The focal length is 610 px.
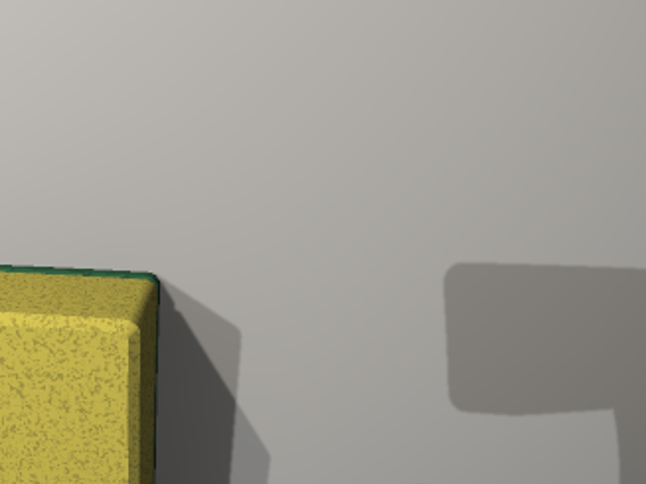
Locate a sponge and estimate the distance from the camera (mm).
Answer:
[18,435], 105 mm

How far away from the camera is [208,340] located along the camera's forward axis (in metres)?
0.147

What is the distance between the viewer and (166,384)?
5.82 inches

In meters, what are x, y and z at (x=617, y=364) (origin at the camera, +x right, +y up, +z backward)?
(0.090, -0.034, -0.168)

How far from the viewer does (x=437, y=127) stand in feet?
0.479

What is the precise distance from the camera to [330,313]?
151 millimetres

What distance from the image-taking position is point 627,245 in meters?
0.161

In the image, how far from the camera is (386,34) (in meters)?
0.140

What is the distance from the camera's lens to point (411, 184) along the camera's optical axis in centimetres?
14.8

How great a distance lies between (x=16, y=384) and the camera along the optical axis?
0.337 ft
